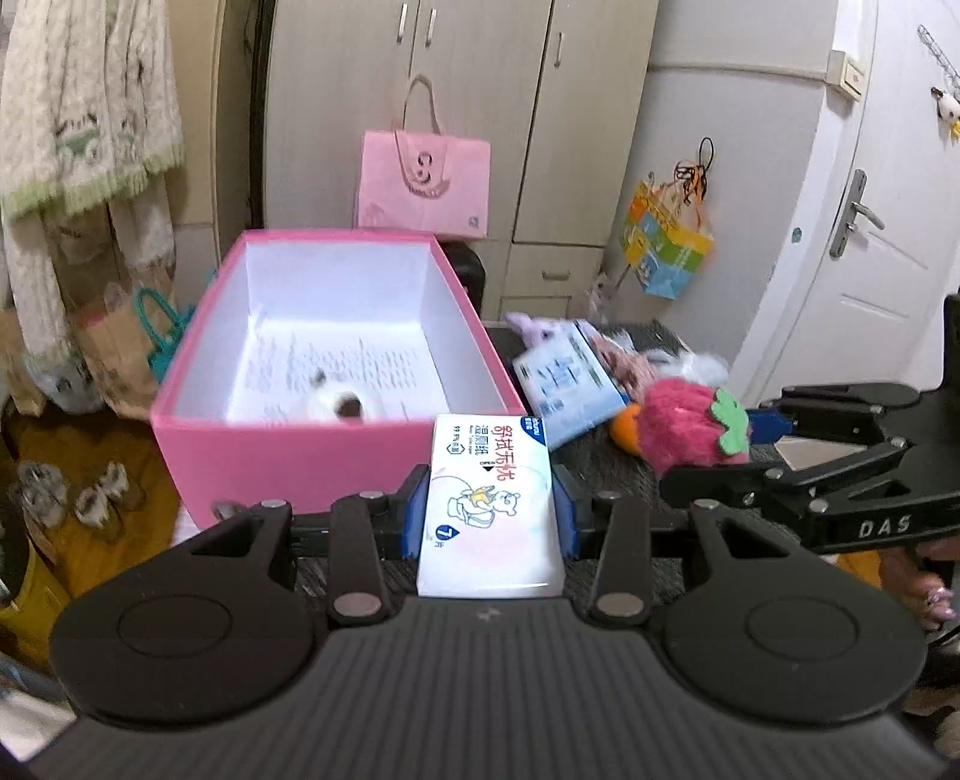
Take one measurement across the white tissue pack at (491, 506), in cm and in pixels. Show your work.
Physical size ≈ 3.8 cm
Opposite edges: (426, 505), (554, 508)
Apparent size = √((554 - 426)² + (508 - 505)²) = 128 px
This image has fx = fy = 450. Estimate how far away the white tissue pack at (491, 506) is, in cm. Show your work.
Distance = focal length · physical size / apparent size = 450 · 3.8 / 128 = 13.4 cm
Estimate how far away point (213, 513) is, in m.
0.223
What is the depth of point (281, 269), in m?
0.428
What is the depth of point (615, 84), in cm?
108.1
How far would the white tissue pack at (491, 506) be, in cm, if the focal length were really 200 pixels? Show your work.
Distance = focal length · physical size / apparent size = 200 · 3.8 / 128 = 5.9 cm
